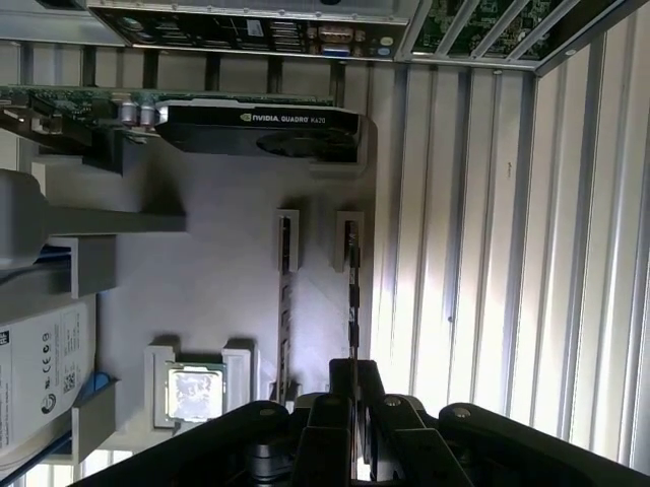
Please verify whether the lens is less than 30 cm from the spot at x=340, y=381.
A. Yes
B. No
A.
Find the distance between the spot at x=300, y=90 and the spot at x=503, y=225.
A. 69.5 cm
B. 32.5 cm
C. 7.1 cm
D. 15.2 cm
D.
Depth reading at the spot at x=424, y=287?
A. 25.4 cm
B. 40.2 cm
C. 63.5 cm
A.
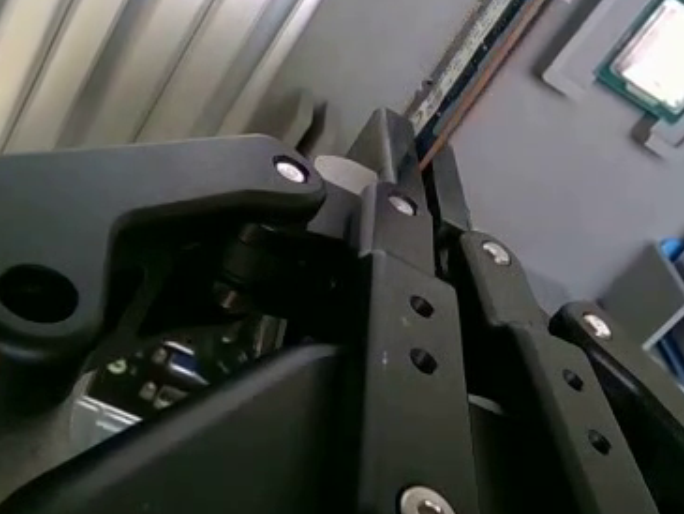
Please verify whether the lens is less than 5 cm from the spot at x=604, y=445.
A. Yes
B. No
B.
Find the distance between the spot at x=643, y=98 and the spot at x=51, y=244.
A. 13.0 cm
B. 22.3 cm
B.
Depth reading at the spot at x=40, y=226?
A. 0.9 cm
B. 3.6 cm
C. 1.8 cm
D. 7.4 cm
D.
